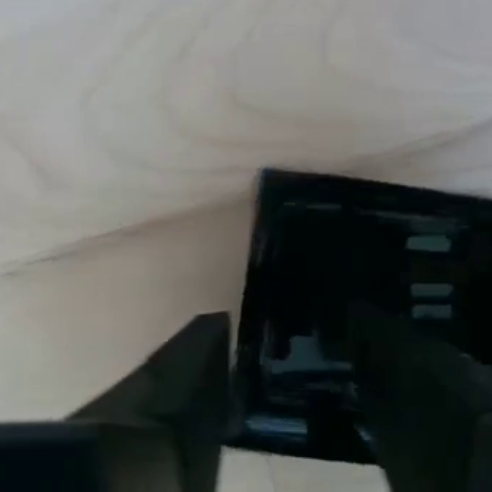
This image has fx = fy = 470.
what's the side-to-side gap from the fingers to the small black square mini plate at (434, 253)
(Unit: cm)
right 3.2
